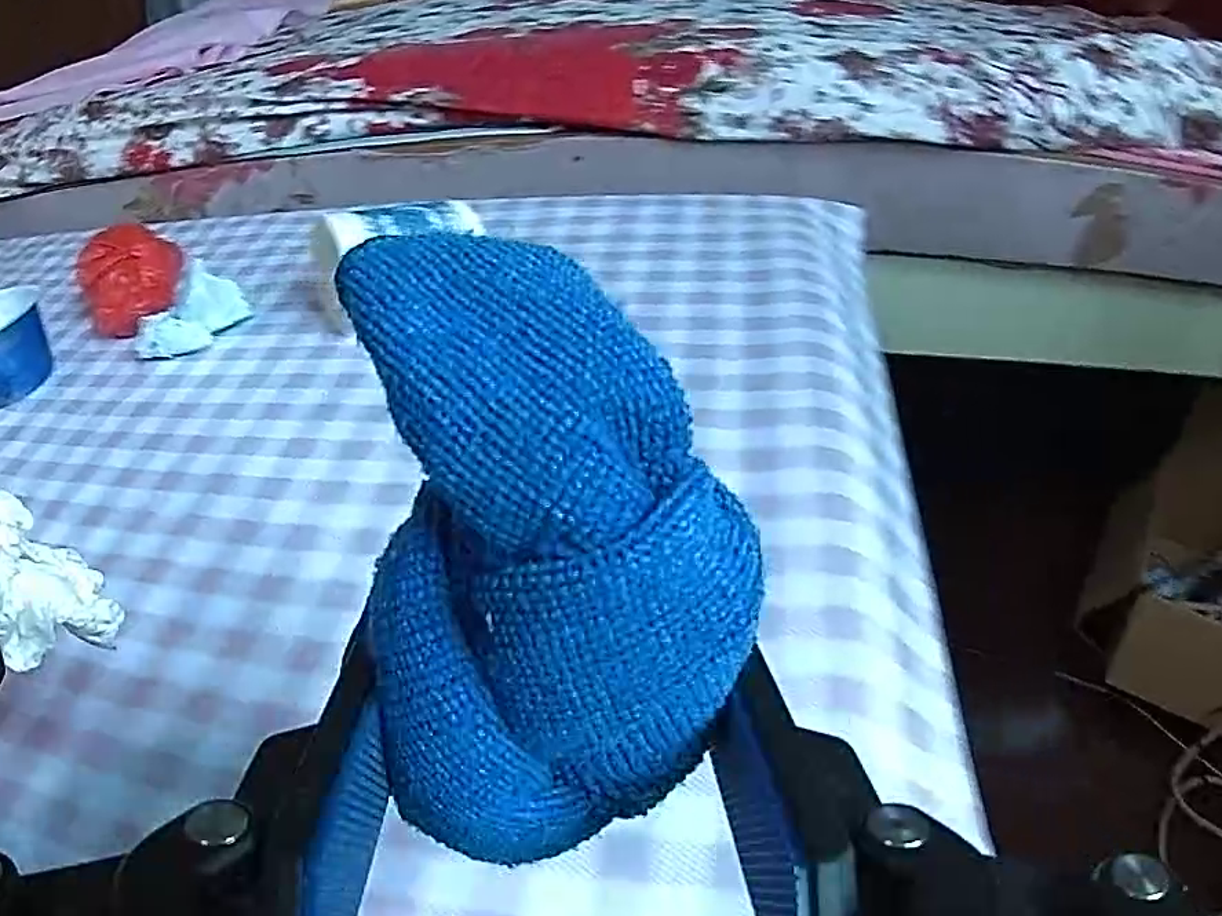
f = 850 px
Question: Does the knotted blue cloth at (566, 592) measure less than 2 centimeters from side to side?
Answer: no

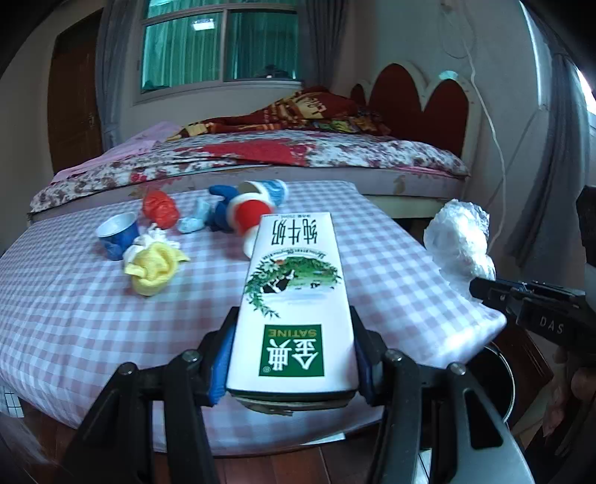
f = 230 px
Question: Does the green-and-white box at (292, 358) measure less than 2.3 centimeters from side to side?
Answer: no

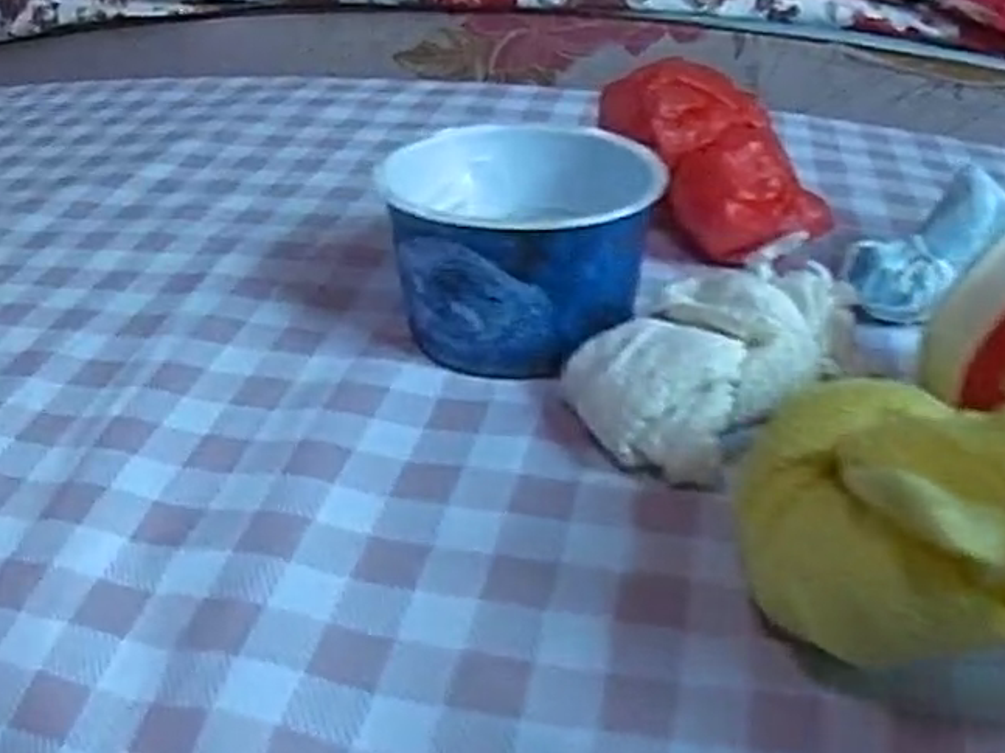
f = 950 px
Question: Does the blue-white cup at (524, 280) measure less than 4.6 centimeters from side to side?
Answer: no

